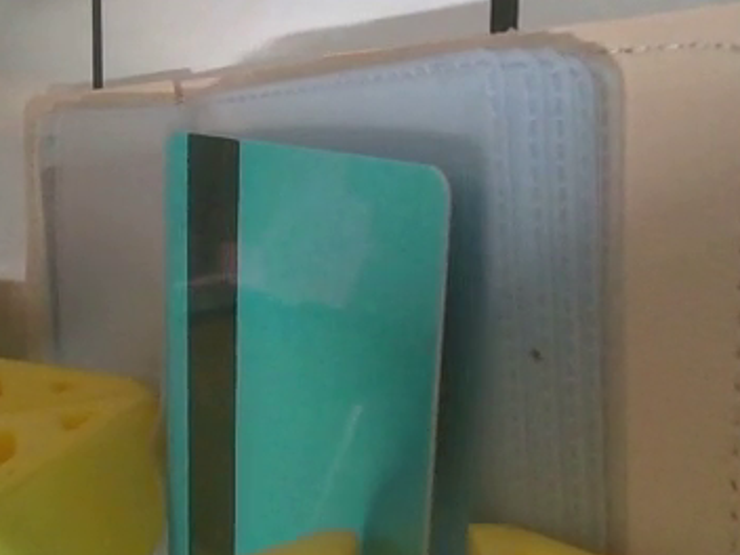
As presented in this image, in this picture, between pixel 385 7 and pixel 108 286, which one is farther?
pixel 108 286

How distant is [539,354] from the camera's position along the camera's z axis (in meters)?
0.087

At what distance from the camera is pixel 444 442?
0.310 ft

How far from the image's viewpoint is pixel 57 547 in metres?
0.113

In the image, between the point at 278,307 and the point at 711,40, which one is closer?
the point at 711,40

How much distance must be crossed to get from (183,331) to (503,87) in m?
0.059

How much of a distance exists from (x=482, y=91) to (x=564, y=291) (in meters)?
0.023

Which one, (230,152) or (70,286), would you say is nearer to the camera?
(230,152)

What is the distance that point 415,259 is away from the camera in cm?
8.8

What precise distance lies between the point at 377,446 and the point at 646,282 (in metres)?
0.035

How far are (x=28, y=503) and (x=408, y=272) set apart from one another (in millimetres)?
61

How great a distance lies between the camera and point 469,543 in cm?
8.6

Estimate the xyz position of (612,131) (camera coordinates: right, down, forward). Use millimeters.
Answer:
(24, -14, 80)

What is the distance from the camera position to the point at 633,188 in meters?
0.079

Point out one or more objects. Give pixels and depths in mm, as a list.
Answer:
- tan folding card holder (694, 276): 76 mm
- teal plastic credit card (326, 360): 98 mm

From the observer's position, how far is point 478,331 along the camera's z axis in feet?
0.297

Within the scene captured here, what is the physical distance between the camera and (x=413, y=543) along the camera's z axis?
3.60 inches

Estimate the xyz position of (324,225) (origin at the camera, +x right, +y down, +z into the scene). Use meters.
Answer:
(-0.005, -0.006, 0.096)
